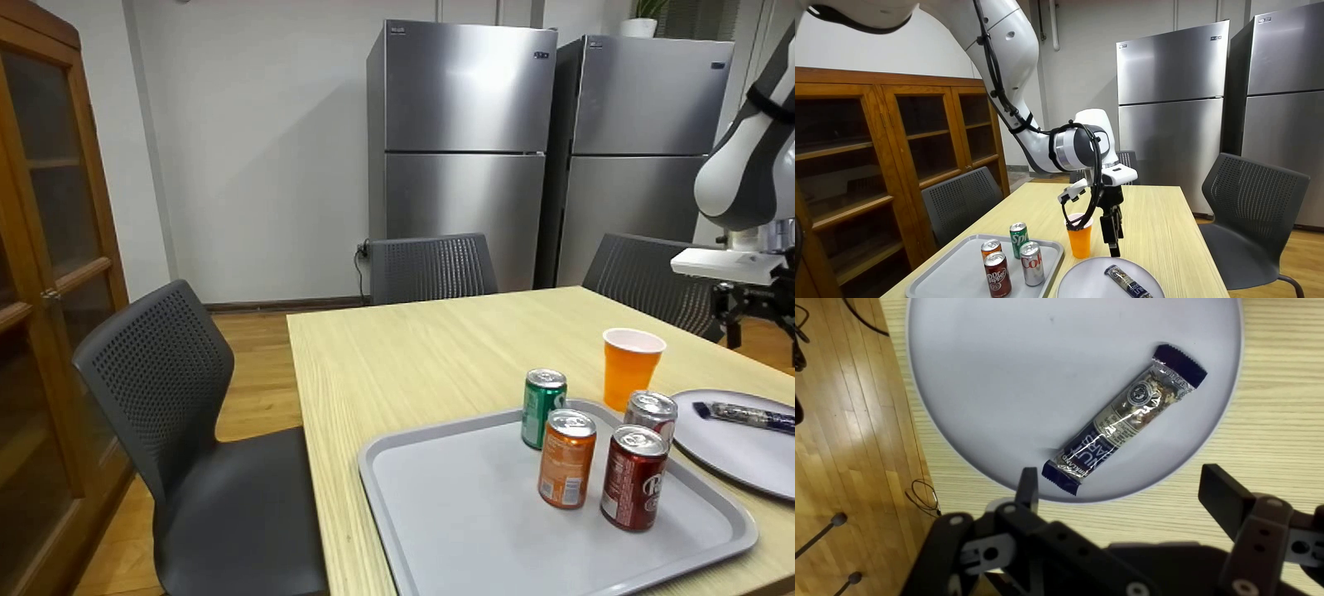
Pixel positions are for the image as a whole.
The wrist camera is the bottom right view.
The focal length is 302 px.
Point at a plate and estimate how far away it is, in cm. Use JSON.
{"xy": [993, 393], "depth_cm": 27.3}
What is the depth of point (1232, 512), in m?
0.128
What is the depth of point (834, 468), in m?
1.375
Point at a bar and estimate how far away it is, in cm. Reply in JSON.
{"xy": [1112, 425], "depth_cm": 25.2}
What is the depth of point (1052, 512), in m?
0.339
